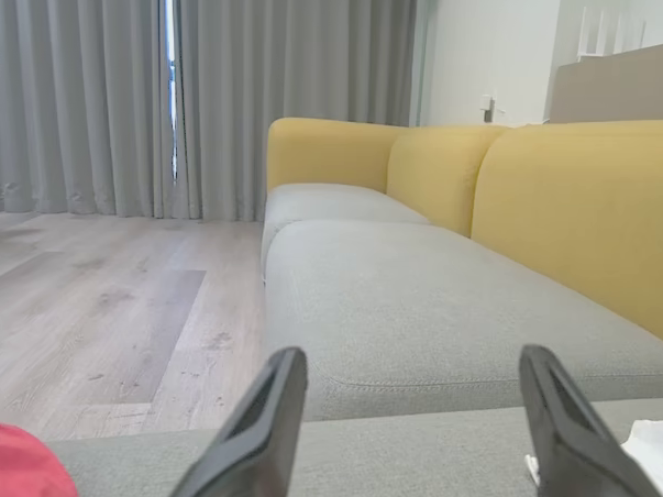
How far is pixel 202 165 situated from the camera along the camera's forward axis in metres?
3.600

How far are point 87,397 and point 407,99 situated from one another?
2.963 m

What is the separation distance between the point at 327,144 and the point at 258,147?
929 millimetres

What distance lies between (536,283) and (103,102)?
3.168 m

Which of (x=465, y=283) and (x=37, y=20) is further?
(x=37, y=20)

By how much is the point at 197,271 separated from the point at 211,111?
1.539 meters

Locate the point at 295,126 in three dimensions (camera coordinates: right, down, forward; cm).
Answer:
(-16.8, -59.7, 283.4)

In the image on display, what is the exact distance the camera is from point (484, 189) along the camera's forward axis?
160.6cm

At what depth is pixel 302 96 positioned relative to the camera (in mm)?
3594

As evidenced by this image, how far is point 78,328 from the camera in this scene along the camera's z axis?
1643 mm

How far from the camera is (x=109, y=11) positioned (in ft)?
11.160

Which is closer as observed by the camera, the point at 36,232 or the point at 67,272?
the point at 67,272

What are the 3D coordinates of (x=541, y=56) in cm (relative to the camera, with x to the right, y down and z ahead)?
(73.4, -67.2, 188.5)

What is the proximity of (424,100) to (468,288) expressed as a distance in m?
2.661

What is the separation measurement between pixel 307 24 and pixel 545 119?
2.079 m

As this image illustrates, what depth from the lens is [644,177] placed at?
2.913 ft

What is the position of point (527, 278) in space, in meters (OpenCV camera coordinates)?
(0.382, 0.056, 1.014)

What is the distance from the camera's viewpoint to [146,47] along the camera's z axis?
3.458m

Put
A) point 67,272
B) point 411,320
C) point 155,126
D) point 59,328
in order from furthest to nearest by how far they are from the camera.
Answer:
point 155,126
point 67,272
point 59,328
point 411,320

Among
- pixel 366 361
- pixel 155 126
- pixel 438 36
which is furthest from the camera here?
pixel 155 126

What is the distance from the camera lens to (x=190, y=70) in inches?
137.83

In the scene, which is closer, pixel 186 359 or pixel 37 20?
pixel 186 359

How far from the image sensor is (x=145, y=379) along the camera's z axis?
131.6 centimetres
